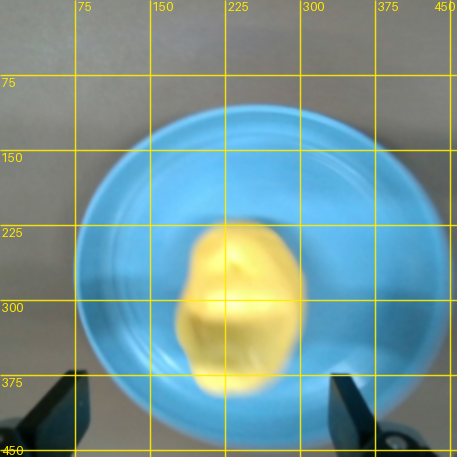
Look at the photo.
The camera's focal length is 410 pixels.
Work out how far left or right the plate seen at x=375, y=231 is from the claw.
right by 8.3 cm
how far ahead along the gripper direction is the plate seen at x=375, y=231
5.9 cm
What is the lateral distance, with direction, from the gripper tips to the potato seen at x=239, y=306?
right by 1.1 cm
